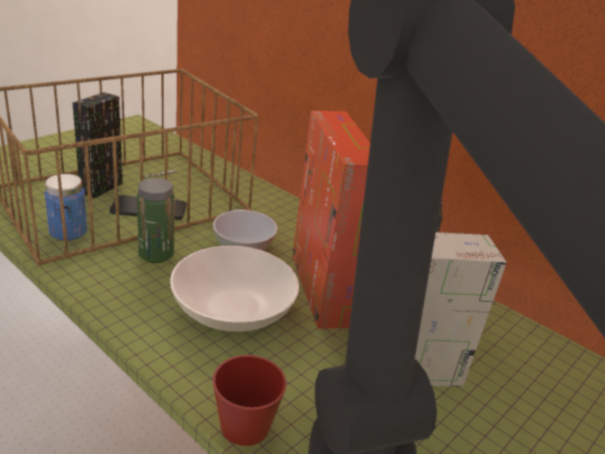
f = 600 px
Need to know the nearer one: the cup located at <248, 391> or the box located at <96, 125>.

cup

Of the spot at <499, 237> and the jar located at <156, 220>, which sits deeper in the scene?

spot at <499, 237>

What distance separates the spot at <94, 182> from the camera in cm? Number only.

115.6

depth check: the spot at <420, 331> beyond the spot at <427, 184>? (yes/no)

yes

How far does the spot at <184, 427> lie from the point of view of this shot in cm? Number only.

75.0

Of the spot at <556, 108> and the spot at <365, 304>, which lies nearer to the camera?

spot at <556, 108>

